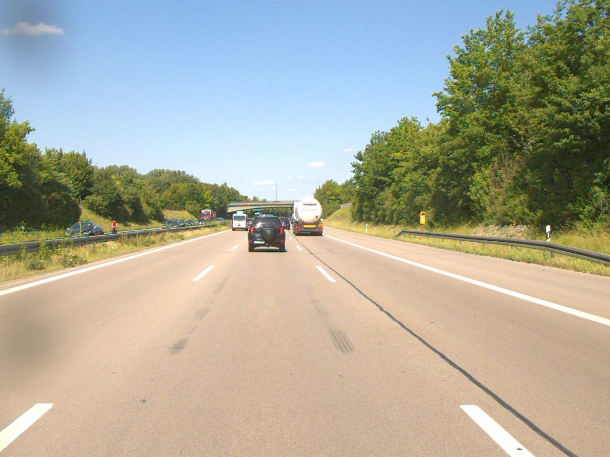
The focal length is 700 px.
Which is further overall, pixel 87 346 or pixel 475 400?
pixel 87 346

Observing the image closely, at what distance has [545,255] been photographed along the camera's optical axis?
25454 mm

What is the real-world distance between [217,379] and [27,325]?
4.65m

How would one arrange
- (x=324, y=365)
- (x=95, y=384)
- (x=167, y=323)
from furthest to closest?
1. (x=167, y=323)
2. (x=324, y=365)
3. (x=95, y=384)

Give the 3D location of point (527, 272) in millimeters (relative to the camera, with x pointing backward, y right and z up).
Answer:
(-20831, 6543, -1228)

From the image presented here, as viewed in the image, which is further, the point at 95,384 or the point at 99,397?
the point at 95,384

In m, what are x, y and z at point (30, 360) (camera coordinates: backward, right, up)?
(-7.61, -3.01, -1.38)

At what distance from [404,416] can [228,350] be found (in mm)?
3156

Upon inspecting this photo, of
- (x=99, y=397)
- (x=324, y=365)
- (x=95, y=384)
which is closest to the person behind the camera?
(x=99, y=397)

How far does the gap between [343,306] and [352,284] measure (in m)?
4.59

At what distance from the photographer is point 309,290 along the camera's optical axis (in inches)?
606

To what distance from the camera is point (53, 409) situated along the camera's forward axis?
564cm

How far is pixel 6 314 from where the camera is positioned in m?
11.3

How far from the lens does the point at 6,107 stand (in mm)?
76036

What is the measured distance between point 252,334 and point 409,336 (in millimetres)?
2122

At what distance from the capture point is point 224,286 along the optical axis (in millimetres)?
16219

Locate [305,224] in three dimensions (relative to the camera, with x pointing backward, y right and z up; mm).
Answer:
(-63859, -11, 334)

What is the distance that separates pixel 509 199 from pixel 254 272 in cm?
2564

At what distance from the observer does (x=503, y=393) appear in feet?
20.7

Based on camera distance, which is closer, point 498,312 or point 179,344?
point 179,344

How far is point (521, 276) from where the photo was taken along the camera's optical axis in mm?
19080

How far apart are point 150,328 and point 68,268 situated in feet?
41.8

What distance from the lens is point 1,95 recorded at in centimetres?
7565
